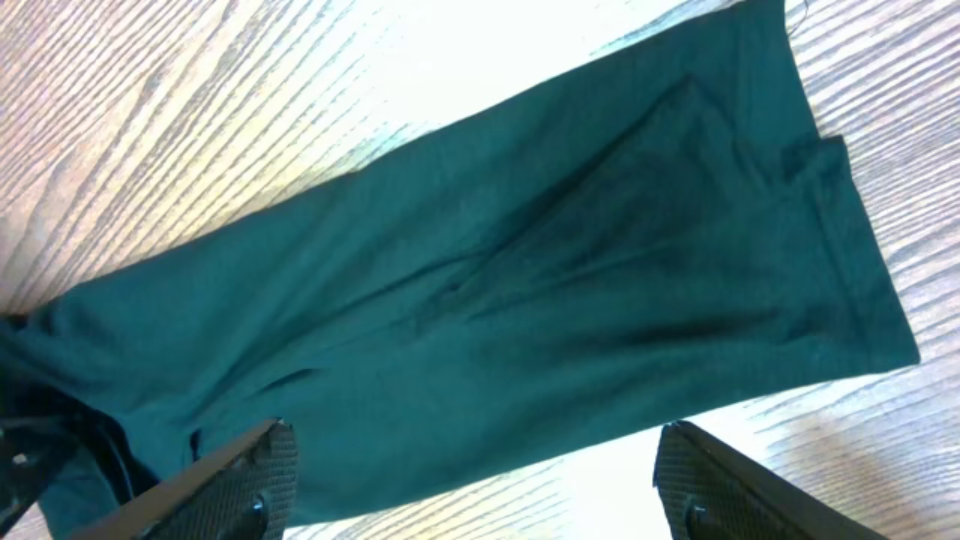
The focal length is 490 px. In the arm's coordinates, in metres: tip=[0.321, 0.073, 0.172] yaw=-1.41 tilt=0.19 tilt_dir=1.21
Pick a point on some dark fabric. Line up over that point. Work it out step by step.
Dark fabric: at (591, 269)
Spot straight below the gripper: (534, 226)
Gap right in the image ≈ 0.032 m
Gap up in the image ≈ -0.022 m
Image right, in the arm's axes = (cos(yaw), sin(yaw)) = (cos(-1.41), sin(-1.41)) = (0.160, -0.987)
Image up, in the arm's axes = (-sin(yaw), cos(yaw)) = (0.987, 0.160)
Move = gap right × image right + gap up × image up = 0.032 × (0.160, -0.987) + (-0.022) × (0.987, 0.160) = (-0.017, -0.035) m
Goal = tip + move = (0.321, 0.073) + (-0.017, -0.035) = (0.304, 0.038) m
Distance to move = √((-0.017)² + (-0.035)²) = 0.039 m
Lined up already (within 0.02 m)? 0.039 ≥ 0.02, so no
